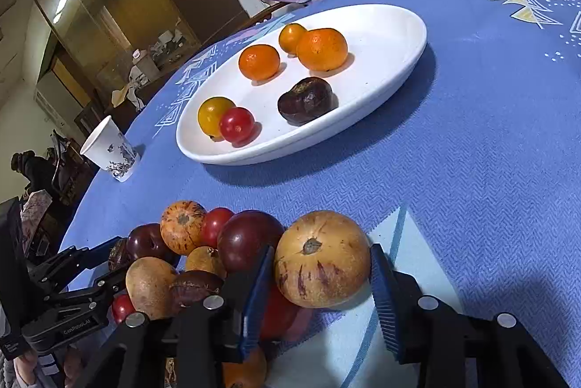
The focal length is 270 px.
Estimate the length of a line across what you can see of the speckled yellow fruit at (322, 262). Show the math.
Actual size: about 4.4 cm
Endpoints: (322, 210), (322, 308)
Apparent size = 308 - 210 = 98 px
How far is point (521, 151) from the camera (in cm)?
13.1
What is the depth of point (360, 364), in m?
0.102
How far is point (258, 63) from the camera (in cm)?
26.8
